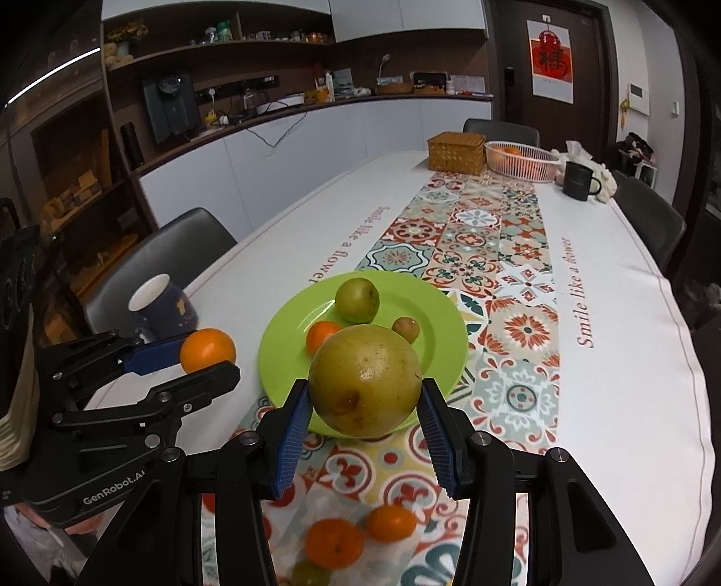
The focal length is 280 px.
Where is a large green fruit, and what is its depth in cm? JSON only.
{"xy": [364, 377], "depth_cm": 9.9}
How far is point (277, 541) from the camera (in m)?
0.16
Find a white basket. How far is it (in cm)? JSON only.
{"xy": [536, 165], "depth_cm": 59.3}
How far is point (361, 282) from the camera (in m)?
0.30
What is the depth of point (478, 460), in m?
0.07
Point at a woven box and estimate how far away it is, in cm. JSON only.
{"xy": [454, 151], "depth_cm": 66.7}
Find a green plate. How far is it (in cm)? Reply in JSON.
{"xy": [441, 345], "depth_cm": 26.8}
